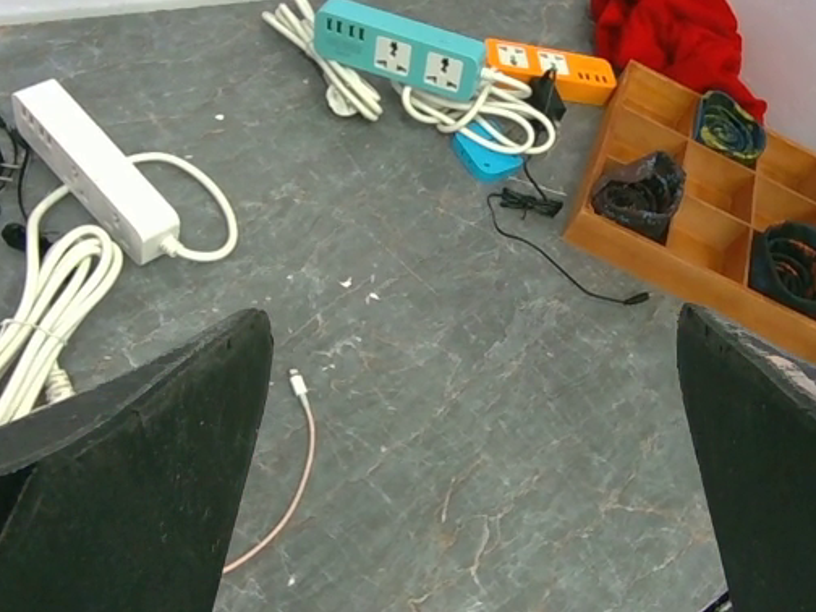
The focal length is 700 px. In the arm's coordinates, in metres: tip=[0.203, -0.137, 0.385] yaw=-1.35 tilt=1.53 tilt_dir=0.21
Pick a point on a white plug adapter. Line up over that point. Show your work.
White plug adapter: pixel (123, 201)
Where the gripper would land: (298, 609)
Gap right in the image ≈ -0.166 m
Gap up in the image ≈ 0.246 m
Image right, in the arm's axes = (cos(yaw), sin(yaw)) = (cos(-1.35), sin(-1.35)) = (0.219, -0.976)
Image up, in the arm's axes = (-sin(yaw), cos(yaw)) = (0.976, 0.219)
Move = gap right × image right + gap up × image up = -0.166 × (0.219, -0.976) + 0.246 × (0.976, 0.219) = (0.204, 0.216) m
Goal = tip + move = (0.203, -0.137) + (0.204, 0.216) = (0.407, 0.079) m
Length of the move = √(0.204² + 0.216²) = 0.297 m
Already lined up (within 0.02 m)? 0.297 ≥ 0.02, so no
